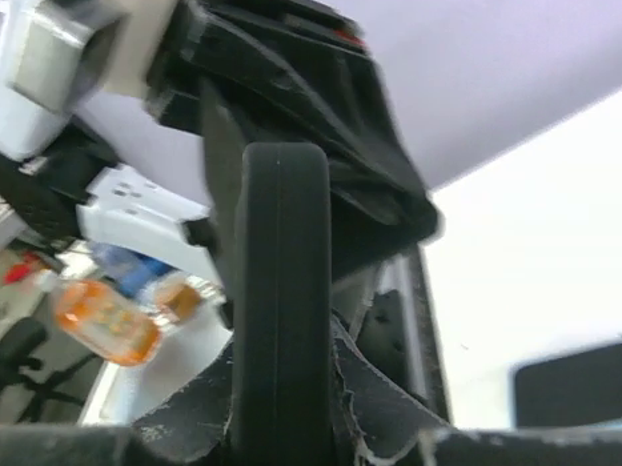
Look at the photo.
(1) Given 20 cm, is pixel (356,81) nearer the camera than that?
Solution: No
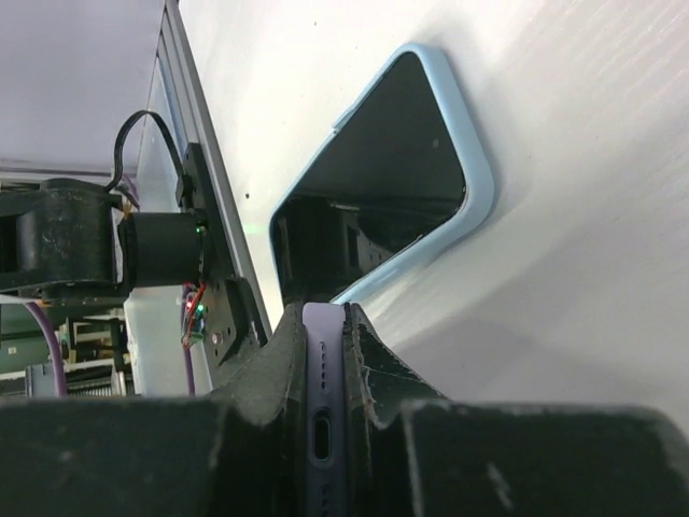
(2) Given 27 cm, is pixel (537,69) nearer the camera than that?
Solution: Yes
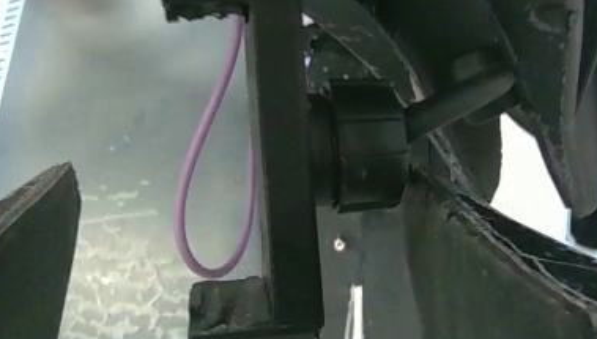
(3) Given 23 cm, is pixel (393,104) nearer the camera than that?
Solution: Yes
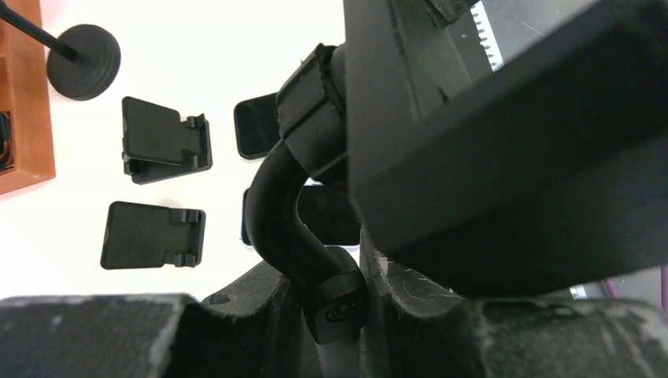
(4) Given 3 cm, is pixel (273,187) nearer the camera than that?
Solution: No
